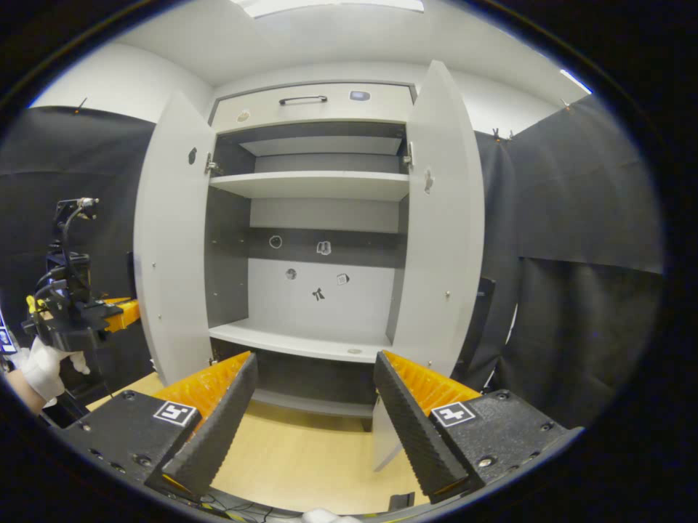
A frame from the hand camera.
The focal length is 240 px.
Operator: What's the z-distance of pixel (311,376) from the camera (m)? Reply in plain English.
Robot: Maybe 0.722 m.
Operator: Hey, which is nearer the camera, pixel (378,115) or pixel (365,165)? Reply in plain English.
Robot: Pixel (378,115) is nearer the lens.
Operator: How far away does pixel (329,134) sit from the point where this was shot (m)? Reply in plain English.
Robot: About 0.530 m from the camera.
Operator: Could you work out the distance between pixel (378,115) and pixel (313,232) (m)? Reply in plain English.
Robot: About 0.485 m apart.
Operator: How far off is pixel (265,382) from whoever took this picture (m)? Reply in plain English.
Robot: Maybe 0.661 m.
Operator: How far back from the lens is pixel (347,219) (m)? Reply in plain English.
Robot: Pixel (347,219) sits about 0.772 m away.
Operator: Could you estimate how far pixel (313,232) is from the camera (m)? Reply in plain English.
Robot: Roughly 0.785 m from the viewpoint.
